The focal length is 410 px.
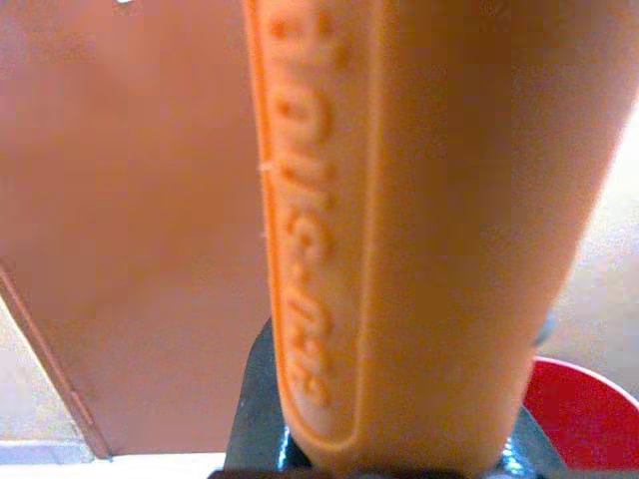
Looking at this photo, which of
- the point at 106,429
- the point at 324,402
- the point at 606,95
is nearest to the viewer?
the point at 606,95

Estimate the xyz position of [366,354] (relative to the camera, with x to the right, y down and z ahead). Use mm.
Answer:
(7, 18, 63)

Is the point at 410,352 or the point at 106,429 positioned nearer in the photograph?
the point at 410,352

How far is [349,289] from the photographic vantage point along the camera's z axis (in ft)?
0.199

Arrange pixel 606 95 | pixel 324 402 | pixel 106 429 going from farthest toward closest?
1. pixel 106 429
2. pixel 324 402
3. pixel 606 95

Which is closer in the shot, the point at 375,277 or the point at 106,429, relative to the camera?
the point at 375,277

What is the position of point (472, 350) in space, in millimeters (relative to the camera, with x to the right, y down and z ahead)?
(22, 16, 60)

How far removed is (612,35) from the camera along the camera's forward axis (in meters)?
0.042

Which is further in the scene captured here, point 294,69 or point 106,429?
point 106,429

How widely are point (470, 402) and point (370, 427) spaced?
0.016 meters

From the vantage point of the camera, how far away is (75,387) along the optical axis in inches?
35.61

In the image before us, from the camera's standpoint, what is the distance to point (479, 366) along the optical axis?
6.1cm

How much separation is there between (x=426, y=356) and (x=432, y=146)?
0.101 feet

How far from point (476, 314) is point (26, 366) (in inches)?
42.61

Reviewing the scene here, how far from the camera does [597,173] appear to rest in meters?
0.053

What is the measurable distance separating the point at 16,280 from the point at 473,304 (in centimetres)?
97.3

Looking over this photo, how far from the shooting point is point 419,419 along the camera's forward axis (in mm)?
65

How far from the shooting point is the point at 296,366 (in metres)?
0.071

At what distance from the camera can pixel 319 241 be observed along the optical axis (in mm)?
60

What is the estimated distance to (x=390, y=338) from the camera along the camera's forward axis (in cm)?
6.0

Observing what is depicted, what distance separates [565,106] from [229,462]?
0.238ft

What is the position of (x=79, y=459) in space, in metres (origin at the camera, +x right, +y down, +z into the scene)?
(-0.566, 0.512, 0.941)
